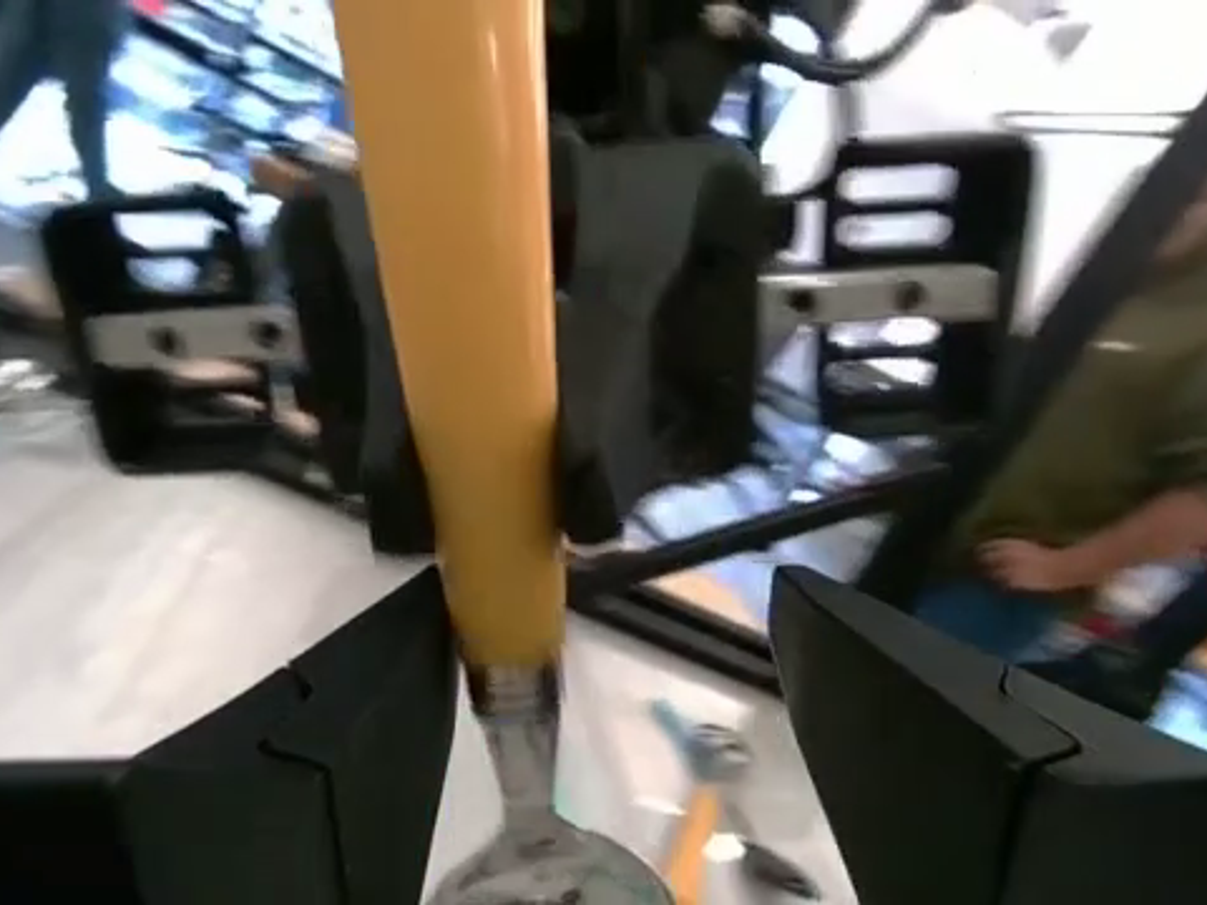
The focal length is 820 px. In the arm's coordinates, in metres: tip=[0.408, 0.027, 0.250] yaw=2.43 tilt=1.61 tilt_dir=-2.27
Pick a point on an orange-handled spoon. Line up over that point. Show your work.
Orange-handled spoon: pixel (461, 328)
Where the gripper would land: (510, 781)
Offset right in the image: about -0.034 m
Offset up in the image: about -0.022 m (measured parallel to the ground, though from here the point appears above the landing spot)
Image right, in the arm's axes = (cos(yaw), sin(yaw)) = (cos(2.43), sin(2.43)) = (-0.757, 0.653)
Image up, in the arm's axes = (-sin(yaw), cos(yaw)) = (-0.653, -0.757)
Move = offset right * image right + offset up * image up = -0.034 * (-0.757, 0.653) + (-0.022) * (-0.653, -0.757) = (0.040, -0.006) m
Goal = tip + move = (0.408, 0.027) + (0.040, -0.006) = (0.448, 0.021) m
Length of the move = sqrt(0.040^2 + (-0.006)^2) = 0.040 m
Already lined up (within 0.02 m)? 0.040 >= 0.02, so no
